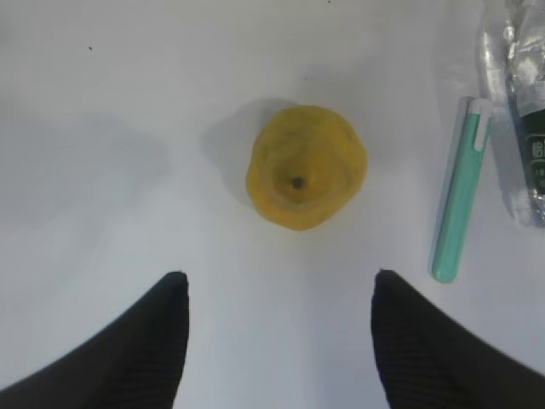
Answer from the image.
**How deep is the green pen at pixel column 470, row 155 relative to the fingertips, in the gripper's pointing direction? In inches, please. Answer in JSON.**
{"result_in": 7.0}

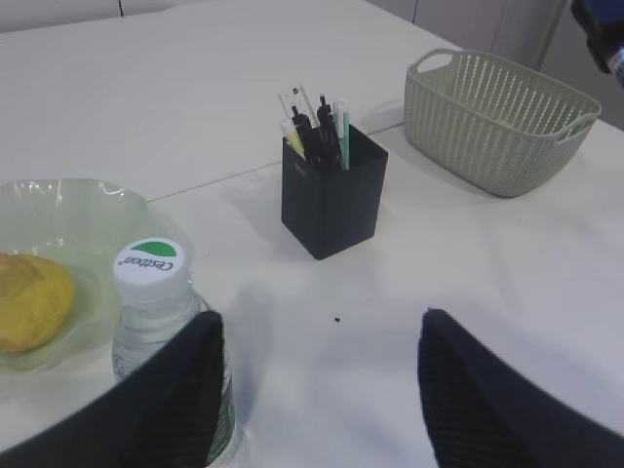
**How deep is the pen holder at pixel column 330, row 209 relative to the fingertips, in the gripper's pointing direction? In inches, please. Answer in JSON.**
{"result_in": 12.0}

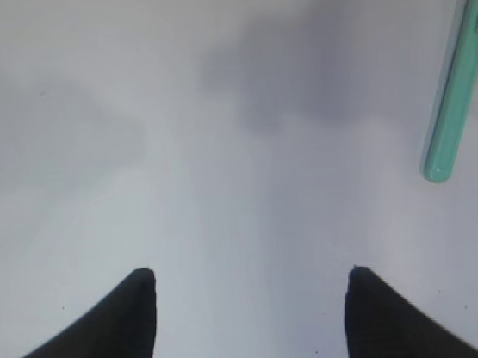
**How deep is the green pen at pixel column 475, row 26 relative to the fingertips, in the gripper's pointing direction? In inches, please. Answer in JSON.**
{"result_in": 6.8}

